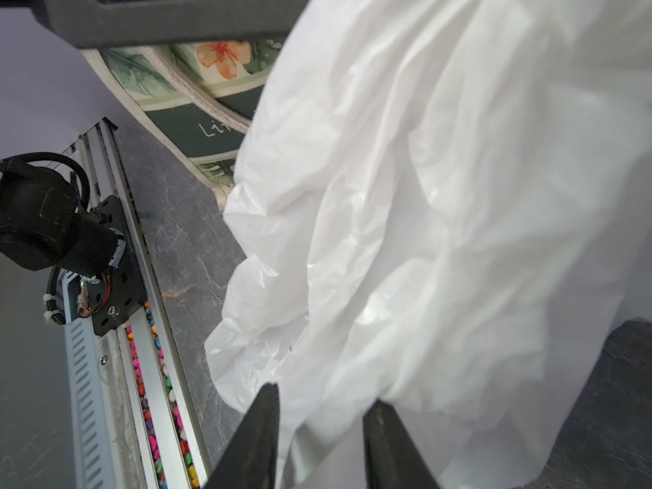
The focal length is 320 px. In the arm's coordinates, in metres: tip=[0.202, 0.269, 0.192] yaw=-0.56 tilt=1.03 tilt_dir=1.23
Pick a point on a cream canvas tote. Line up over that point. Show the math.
Cream canvas tote: at (194, 123)
Where the gripper would land: (399, 407)
Gap right in the picture ~ -0.133 m
Gap up in the picture ~ 0.205 m
Picture right, in the arm's axes = (cos(yaw), sin(yaw)) = (cos(-0.56), sin(-0.56)) = (0.847, -0.531)
Picture up, in the arm's axes = (-sin(yaw), cos(yaw)) = (0.531, 0.847)
Move = gap right * picture right + gap up * picture up = -0.133 * (0.847, -0.531) + 0.205 * (0.531, 0.847) = (-0.004, 0.244) m
New position = tip + move = (0.202, 0.269) + (-0.004, 0.244) = (0.198, 0.513) m
Distance to move = sqrt((-0.004)**2 + 0.244**2) = 0.244 m
Already lined up (within 0.02 m)? 0.244 >= 0.02, so no
